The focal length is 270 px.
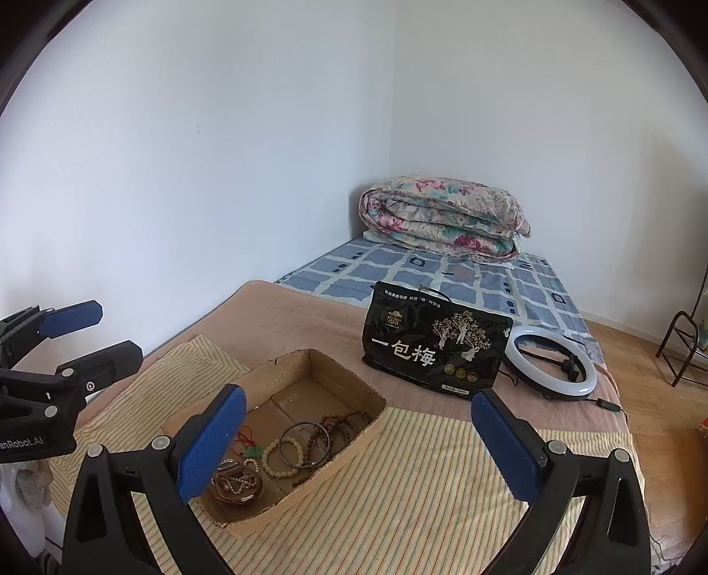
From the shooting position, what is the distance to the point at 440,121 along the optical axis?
1.223 metres

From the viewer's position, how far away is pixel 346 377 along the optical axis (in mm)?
383

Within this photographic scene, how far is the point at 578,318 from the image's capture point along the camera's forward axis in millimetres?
702

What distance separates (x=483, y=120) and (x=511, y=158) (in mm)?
265

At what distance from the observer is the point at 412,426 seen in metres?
0.364

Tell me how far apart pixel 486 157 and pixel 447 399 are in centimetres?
139.3

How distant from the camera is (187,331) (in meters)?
0.524

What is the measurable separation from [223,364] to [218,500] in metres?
0.258

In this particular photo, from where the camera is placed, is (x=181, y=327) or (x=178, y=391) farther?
(x=181, y=327)

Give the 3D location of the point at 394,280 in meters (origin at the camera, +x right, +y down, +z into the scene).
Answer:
(0.119, -0.083, 0.839)

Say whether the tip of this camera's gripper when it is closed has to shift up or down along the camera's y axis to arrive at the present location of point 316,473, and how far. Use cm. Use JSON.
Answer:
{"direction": "down", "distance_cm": 13.2}

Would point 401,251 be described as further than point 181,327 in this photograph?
Yes

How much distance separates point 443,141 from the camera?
50.18 inches

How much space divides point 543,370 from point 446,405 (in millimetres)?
251

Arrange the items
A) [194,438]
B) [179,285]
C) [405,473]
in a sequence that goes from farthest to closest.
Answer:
1. [179,285]
2. [405,473]
3. [194,438]

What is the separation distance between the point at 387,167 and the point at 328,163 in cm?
68.9

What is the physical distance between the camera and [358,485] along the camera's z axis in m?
0.281

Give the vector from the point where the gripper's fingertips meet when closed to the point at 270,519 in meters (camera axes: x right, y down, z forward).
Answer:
(-0.095, 0.197, 0.092)

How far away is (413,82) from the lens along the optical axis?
1159 mm

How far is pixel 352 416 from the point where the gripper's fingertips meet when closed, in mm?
272

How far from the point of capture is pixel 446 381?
16.25 inches

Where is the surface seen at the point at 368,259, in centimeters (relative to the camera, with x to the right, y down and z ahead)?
(4.9, -18.0, 101.1)

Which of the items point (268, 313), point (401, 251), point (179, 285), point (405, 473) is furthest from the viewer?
point (401, 251)

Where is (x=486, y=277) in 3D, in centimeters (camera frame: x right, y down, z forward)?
(49.3, -11.4, 93.8)

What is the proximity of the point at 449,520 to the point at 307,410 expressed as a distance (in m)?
0.251

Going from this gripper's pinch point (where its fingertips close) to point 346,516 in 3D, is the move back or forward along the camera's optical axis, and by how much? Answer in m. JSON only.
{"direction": "forward", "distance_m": 0.114}

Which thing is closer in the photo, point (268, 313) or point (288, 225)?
point (268, 313)
